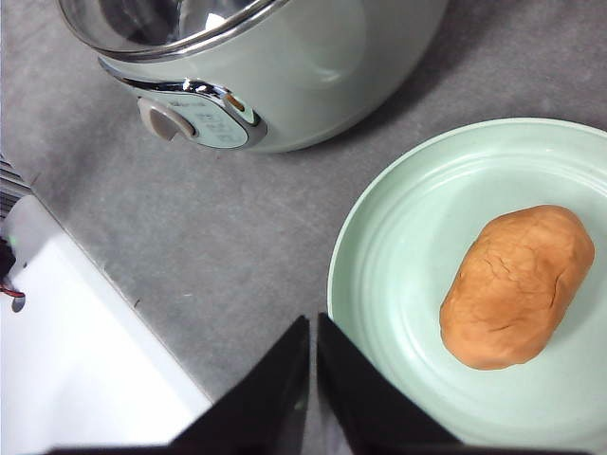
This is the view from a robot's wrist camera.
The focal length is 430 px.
Is a small rightward camera yaw a good way to centre the potato at (x=519, y=277)? Return JSON.
Answer: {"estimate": "yes"}
Would cropping away the left half of the photo leave the part of the plate at (x=412, y=227) in it? Return JSON.
Answer: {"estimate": "yes"}
